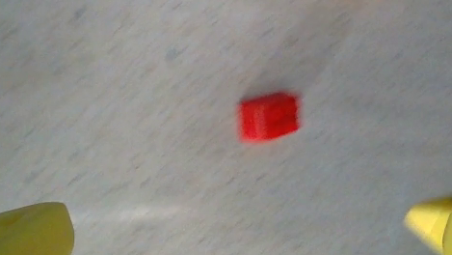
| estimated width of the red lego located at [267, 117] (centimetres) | 4.8 |
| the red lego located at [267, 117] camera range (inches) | 11.6 |
